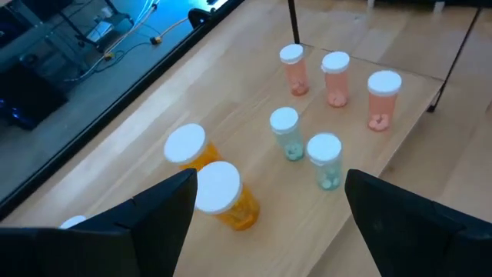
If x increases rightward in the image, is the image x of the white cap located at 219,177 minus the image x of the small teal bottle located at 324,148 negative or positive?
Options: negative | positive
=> negative
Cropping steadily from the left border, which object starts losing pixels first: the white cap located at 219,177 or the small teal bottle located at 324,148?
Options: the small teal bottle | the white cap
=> the white cap
